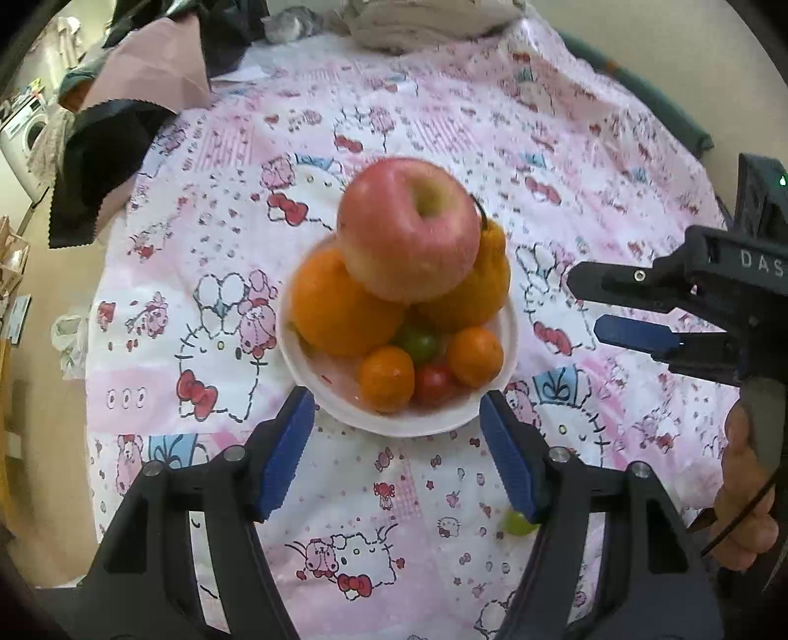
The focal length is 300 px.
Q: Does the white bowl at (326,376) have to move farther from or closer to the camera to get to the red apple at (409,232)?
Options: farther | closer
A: closer
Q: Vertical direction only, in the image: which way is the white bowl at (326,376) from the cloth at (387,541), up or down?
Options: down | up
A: up
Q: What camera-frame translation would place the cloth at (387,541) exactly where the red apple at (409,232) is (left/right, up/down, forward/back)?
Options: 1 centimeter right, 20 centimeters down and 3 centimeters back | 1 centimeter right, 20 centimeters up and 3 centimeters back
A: 1 centimeter right, 20 centimeters up and 3 centimeters back
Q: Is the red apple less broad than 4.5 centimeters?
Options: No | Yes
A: No
